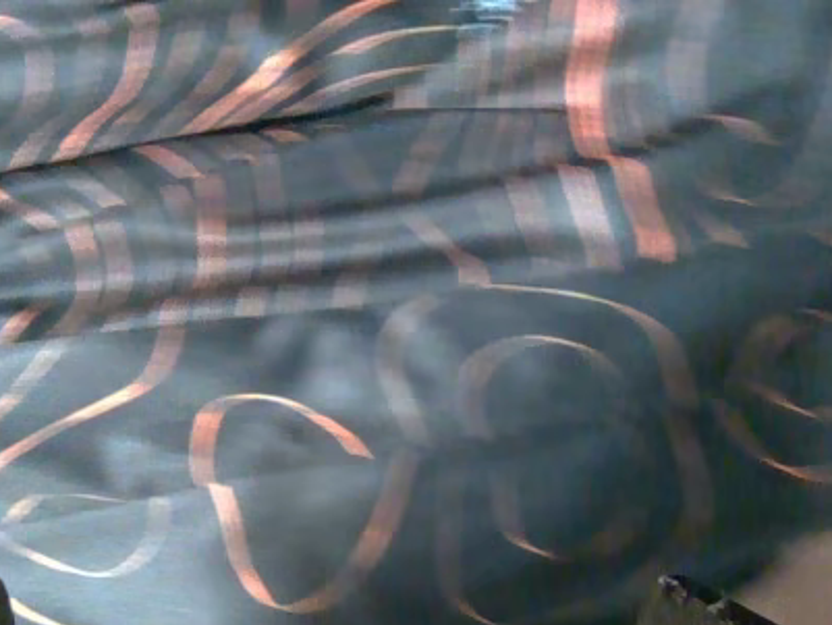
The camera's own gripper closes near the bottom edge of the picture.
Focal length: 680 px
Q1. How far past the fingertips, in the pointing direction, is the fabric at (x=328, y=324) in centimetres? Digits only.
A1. 7.2

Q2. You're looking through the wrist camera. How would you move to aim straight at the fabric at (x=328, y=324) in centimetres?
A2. 0.0 to the right, 1.5 up

